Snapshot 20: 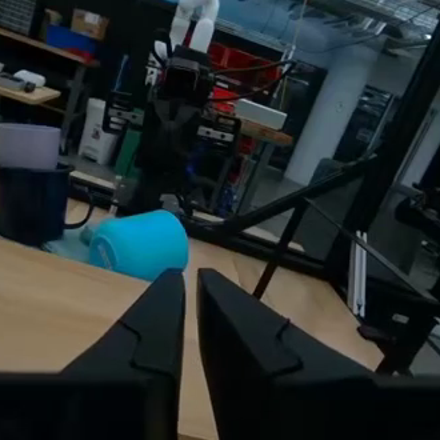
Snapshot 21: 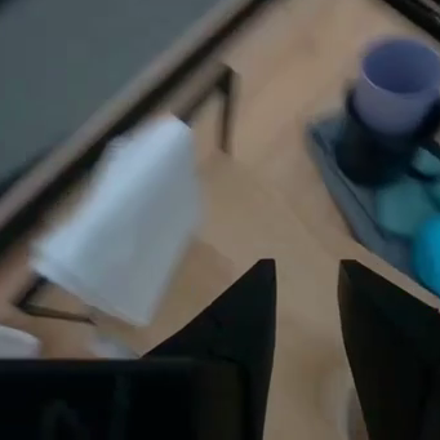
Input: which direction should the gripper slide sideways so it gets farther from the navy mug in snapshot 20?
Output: Right
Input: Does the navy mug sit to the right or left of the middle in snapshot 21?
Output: Right
